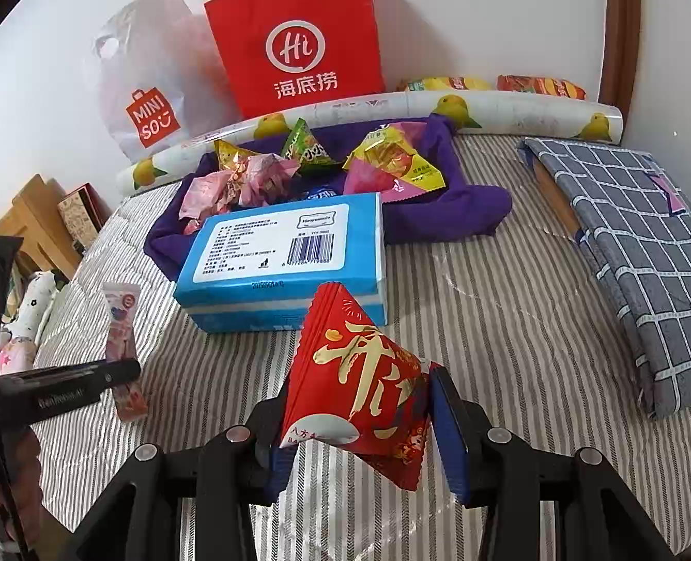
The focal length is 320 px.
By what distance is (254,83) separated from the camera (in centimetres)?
40.0

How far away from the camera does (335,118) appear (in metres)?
0.39

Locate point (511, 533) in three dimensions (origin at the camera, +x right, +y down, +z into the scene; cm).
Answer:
(3.0, 4.7, 3.9)

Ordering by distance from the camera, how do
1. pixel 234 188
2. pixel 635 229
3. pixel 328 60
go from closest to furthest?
pixel 635 229 → pixel 234 188 → pixel 328 60

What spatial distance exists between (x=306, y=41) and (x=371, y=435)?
462 mm

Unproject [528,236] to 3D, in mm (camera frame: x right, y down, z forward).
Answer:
(171, -43, 262)

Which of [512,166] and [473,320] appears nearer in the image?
[473,320]

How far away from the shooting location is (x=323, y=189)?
1.067 feet

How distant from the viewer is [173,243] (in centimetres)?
29.5

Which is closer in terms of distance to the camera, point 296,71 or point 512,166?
point 512,166

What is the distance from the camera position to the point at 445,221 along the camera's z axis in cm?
25.2

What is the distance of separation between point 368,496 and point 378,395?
0.12 metres

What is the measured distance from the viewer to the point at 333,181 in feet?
1.18

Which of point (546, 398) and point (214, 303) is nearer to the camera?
point (546, 398)

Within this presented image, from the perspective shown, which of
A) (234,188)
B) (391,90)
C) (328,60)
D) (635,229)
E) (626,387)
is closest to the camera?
(626,387)

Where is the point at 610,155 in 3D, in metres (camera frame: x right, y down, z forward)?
(0.337, -0.169, 0.281)

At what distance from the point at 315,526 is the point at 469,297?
7.73 inches

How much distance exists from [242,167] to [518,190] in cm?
30.4

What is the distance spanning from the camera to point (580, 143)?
299 mm

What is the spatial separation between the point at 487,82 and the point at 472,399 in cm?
51.9

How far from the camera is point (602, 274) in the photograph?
0.678 feet

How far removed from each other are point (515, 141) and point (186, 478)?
1.634 ft

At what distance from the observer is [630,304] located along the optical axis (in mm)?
163
